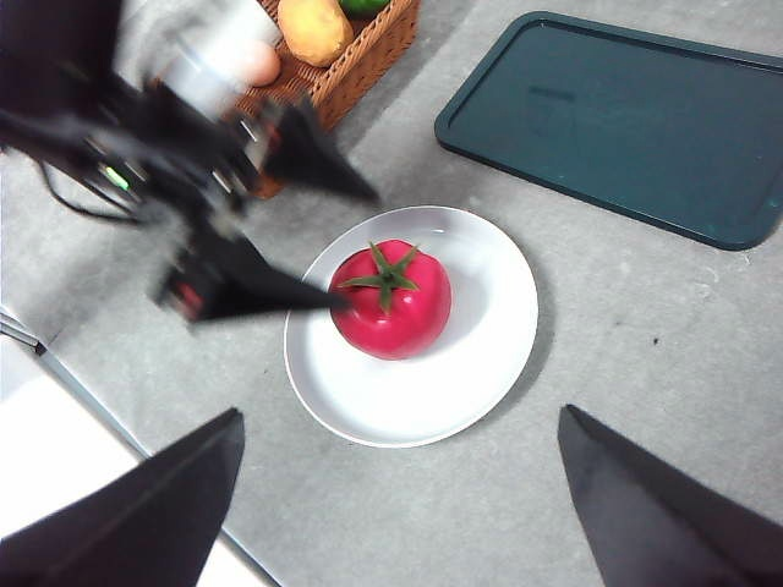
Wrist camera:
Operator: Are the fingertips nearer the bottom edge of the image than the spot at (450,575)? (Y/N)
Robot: N.
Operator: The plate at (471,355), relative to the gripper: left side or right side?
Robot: Right.
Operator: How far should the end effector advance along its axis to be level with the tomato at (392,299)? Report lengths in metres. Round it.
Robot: 0.21 m.
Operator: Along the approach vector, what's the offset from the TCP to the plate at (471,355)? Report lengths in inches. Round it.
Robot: 9 in.
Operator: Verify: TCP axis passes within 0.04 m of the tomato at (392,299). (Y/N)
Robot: N.
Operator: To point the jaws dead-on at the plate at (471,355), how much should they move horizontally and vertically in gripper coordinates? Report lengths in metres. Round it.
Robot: Right 0.05 m / down 0.10 m.
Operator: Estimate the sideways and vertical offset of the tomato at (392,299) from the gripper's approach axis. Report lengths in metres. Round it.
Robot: Left 0.01 m / down 0.05 m.
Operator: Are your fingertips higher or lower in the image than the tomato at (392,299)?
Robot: Lower.
